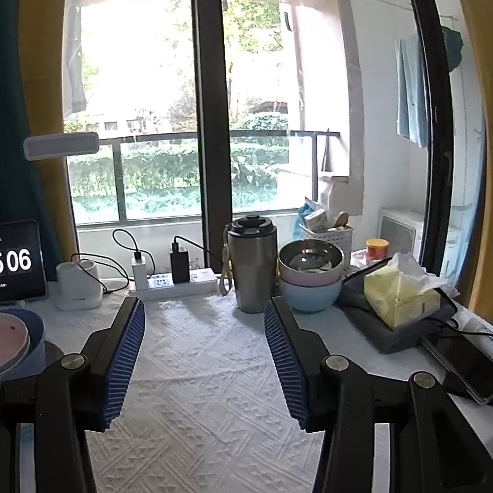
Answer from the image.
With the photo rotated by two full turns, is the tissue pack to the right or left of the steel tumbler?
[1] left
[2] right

2

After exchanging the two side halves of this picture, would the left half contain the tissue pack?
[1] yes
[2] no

1

